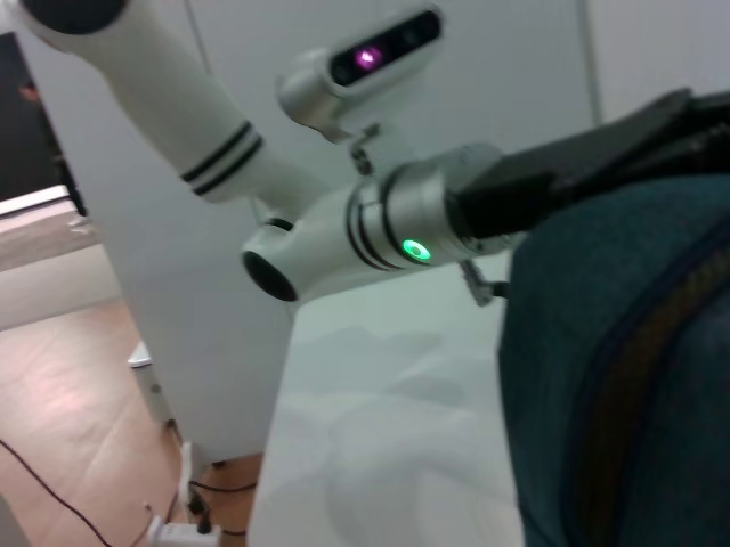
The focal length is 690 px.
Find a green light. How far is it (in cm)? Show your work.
Location: (412, 247)
Edges: (403, 244), (430, 257)
Apparent size = √((430 − 403)² + (257 − 244)²) = 30 px
Physical size ≈ 1.6 cm
Depth = focal length × physical size / apparent size = 690 × 1.6 / 30 = 36.8 cm
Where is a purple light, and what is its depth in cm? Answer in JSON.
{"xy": [368, 57], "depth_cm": 34.7}
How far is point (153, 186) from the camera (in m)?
1.483
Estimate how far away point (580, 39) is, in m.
1.211
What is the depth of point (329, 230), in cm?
41.3
